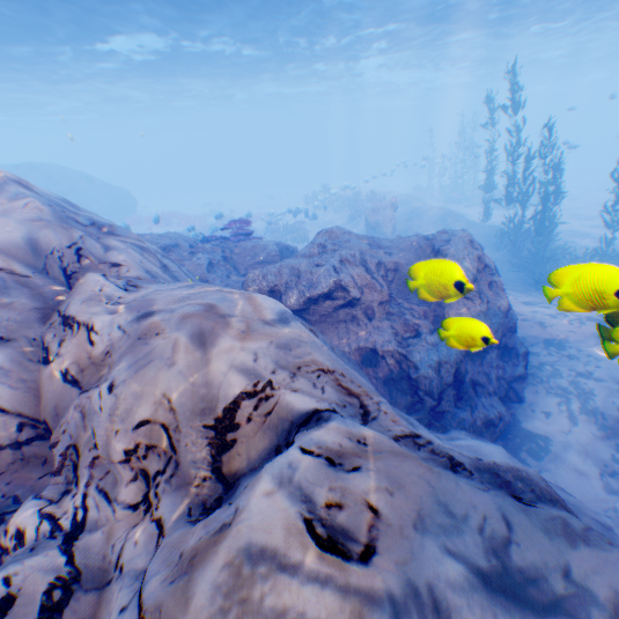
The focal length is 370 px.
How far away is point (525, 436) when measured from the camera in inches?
267

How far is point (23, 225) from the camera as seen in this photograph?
4499 mm

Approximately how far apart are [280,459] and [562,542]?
4.34ft

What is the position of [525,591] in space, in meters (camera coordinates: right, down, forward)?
(0.87, 1.13, 1.52)

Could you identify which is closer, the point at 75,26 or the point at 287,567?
the point at 287,567

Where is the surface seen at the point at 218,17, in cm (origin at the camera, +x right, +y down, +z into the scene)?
(-492, -1572, 1938)

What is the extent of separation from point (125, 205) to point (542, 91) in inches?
2898

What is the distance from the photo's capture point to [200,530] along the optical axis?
1.84 m

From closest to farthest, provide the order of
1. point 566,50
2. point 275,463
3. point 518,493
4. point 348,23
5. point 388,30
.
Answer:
point 275,463 < point 518,493 < point 348,23 < point 388,30 < point 566,50

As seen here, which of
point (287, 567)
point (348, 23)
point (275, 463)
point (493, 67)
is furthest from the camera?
point (493, 67)

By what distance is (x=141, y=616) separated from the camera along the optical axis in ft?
5.42

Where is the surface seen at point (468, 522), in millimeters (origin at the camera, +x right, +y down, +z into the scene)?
(692, 925, 1647)

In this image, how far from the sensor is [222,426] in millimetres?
2578

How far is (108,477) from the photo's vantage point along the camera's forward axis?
2737 mm

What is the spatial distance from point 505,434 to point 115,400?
6.72m

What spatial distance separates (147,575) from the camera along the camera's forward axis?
6.09ft

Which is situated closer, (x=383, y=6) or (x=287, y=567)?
(x=287, y=567)

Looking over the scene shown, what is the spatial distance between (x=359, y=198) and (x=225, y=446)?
2976cm

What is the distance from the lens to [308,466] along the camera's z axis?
1.78m

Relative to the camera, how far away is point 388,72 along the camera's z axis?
122 ft

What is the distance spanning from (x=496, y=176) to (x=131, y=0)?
5490 cm

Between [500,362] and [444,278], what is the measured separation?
4666 mm
